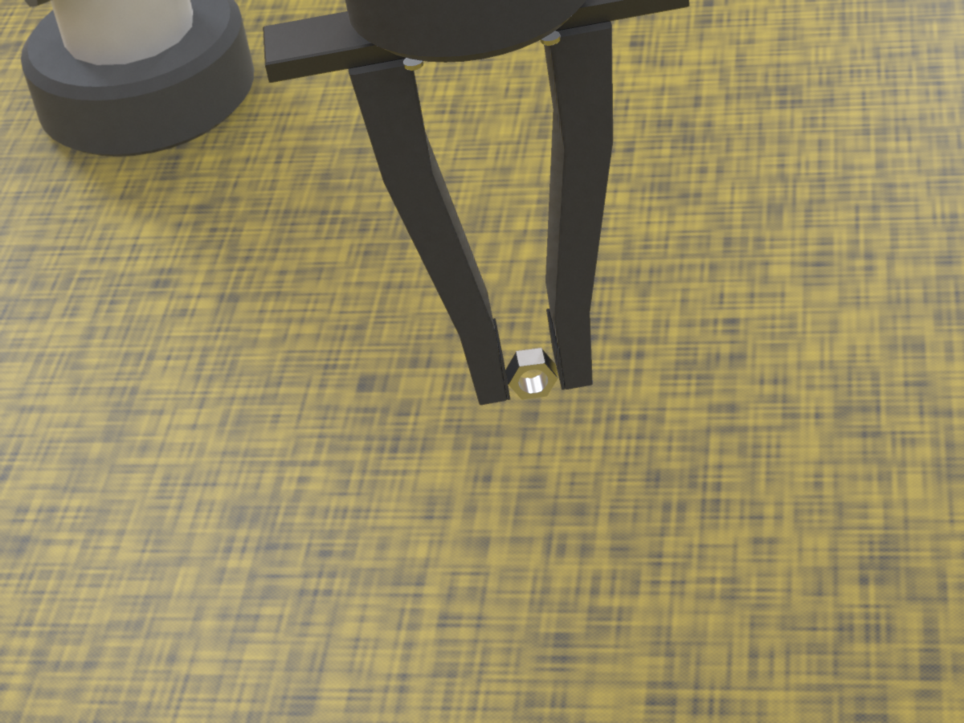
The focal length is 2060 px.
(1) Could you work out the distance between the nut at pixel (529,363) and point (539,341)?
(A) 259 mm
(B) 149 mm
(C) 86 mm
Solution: B
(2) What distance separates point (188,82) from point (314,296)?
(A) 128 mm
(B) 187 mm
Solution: A
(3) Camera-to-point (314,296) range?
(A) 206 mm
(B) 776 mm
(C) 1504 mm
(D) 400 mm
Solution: B
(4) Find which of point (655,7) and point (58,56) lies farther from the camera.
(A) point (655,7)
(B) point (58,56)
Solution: B
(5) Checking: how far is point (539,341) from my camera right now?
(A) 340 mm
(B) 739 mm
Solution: B
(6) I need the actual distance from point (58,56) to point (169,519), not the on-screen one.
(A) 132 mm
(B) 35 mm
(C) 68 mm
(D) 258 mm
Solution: D
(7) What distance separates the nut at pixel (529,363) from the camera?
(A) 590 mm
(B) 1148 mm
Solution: A
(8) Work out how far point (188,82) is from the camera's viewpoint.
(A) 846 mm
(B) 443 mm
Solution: A
